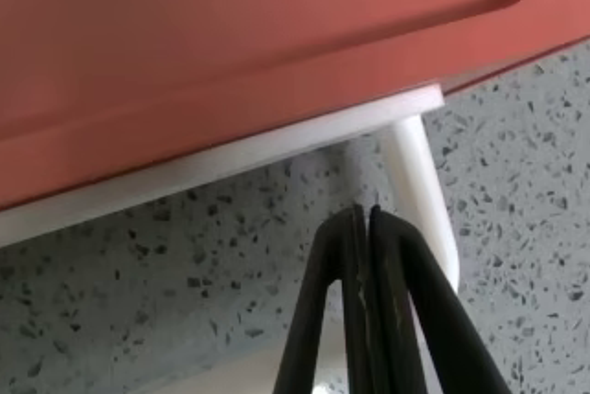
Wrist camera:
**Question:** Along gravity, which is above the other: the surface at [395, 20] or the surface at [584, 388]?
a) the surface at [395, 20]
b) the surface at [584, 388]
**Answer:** a

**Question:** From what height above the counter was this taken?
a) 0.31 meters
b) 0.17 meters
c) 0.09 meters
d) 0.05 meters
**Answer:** b

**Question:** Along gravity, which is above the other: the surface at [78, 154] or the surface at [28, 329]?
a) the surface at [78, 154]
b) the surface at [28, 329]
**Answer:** a

